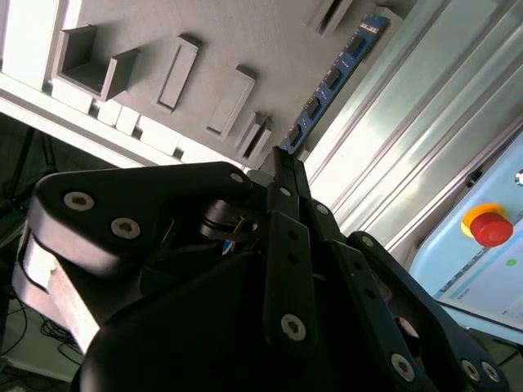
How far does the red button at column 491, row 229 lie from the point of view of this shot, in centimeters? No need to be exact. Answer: From the lens, the red button at column 491, row 229 is about 26 cm away.
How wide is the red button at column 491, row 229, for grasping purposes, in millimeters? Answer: The estimated width of the red button at column 491, row 229 is 28 mm.
